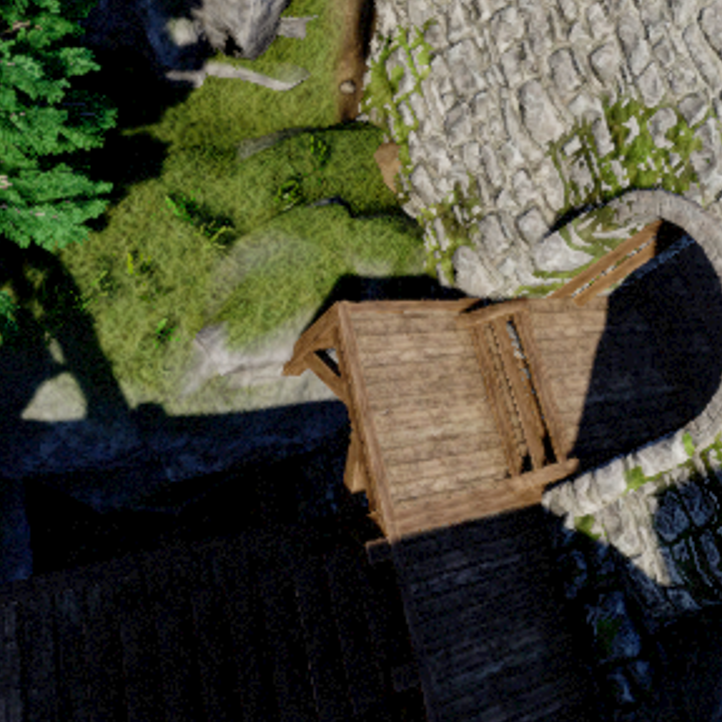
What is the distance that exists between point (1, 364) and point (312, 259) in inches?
164

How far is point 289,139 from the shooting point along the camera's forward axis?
12937mm

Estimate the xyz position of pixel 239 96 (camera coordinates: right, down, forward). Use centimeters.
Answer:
(-183, -426, 1297)

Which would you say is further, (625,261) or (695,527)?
(625,261)

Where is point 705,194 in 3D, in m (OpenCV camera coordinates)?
(4.13, -1.99, 8.84)

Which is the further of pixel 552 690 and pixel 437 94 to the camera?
pixel 437 94

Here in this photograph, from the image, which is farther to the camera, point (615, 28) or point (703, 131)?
point (615, 28)

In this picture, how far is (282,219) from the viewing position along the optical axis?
1253 centimetres

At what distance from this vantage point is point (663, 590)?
10082mm

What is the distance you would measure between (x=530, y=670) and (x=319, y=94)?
30.1 feet

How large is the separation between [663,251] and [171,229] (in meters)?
7.27

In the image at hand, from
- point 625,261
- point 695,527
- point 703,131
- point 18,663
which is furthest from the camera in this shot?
point 625,261

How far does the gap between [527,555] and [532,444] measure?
147 centimetres

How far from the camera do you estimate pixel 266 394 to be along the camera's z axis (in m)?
13.2

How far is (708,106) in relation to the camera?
8.67 m

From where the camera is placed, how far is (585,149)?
10.6m

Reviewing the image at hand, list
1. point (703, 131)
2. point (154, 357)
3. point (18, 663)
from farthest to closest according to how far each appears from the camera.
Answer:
point (154, 357) > point (18, 663) > point (703, 131)

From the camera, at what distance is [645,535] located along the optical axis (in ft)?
33.4

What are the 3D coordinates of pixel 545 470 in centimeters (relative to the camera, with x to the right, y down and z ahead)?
(264, 149, 1126)

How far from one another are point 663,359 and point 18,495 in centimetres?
1000

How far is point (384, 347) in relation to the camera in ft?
37.4

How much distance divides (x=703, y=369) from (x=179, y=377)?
29.5 ft

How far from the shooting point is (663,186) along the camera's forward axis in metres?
9.41
